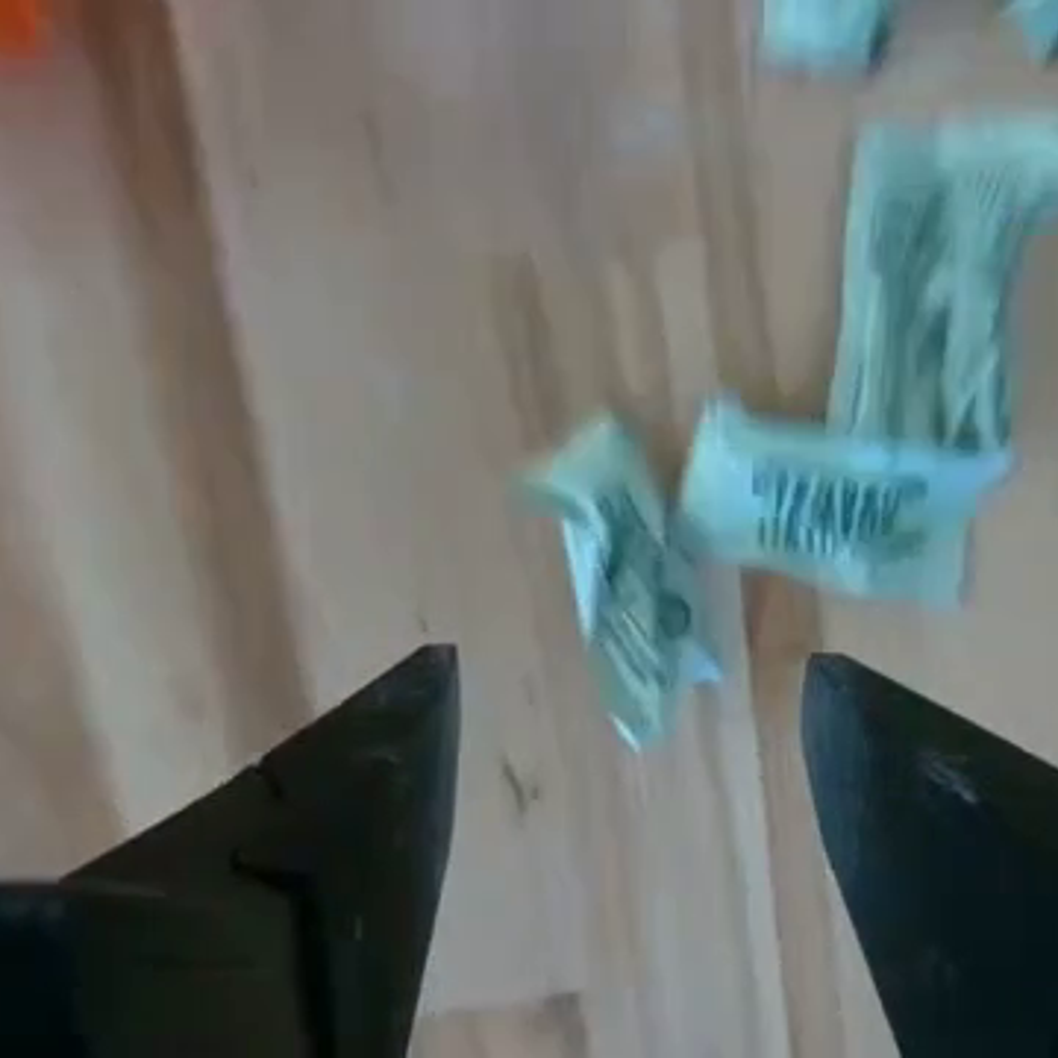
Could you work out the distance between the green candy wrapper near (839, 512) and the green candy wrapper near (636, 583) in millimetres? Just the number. 41
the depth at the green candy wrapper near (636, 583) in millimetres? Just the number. 184
